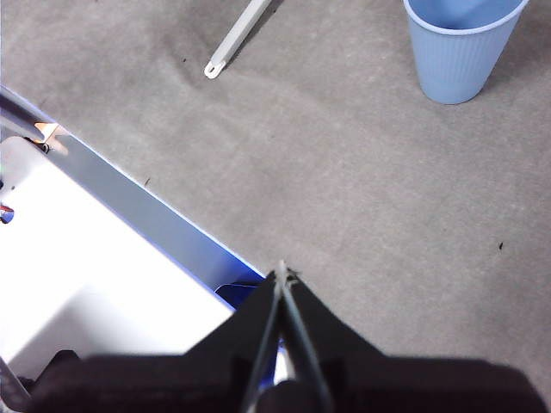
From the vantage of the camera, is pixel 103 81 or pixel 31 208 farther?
pixel 103 81

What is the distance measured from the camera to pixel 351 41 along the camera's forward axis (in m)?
0.409

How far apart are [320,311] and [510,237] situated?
0.271 meters

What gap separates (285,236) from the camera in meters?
0.366

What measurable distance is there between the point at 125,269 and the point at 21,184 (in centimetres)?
20.0

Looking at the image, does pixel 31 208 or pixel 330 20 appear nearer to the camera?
pixel 330 20

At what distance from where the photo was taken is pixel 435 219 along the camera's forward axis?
0.331 metres

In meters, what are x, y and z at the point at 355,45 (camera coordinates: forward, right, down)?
(0.406, 0.076, -0.167)

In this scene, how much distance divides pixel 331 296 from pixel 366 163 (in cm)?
12.8

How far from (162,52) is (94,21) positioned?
0.453 feet

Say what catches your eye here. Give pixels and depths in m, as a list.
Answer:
- cup (460, 48): 0.270 m

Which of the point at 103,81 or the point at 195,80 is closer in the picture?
the point at 195,80

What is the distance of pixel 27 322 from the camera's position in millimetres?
400

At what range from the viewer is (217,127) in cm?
42.5

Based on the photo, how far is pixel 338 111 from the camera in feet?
1.275

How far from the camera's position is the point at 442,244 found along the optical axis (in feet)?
1.061

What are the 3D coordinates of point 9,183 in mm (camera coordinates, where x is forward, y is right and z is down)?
(484, -339, -27)

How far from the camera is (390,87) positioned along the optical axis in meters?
0.380
